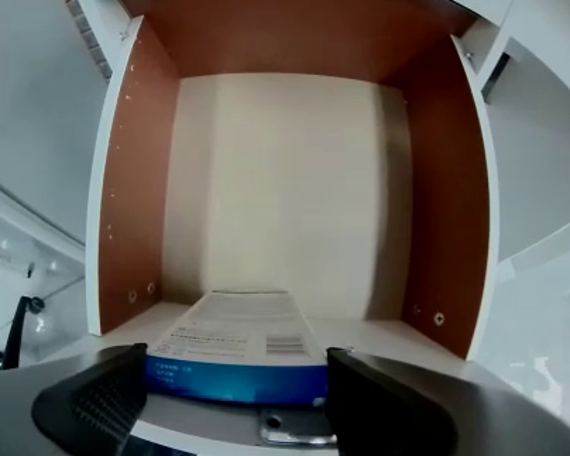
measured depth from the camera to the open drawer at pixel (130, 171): 14 centimetres.
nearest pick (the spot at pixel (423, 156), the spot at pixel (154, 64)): The spot at pixel (154, 64).
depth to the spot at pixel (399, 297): 23 centimetres.
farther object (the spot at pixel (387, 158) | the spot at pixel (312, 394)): The spot at pixel (387, 158).
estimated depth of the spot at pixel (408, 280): 23 centimetres.
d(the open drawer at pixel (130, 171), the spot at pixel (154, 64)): 12 centimetres.
